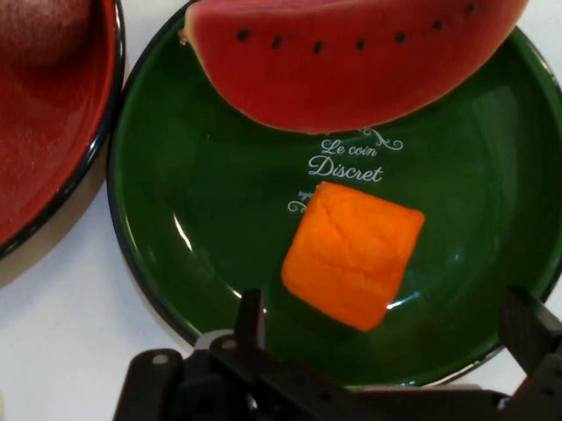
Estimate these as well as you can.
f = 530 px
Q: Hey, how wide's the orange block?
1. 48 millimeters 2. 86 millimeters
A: 1.
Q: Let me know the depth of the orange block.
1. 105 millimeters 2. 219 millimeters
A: 2.
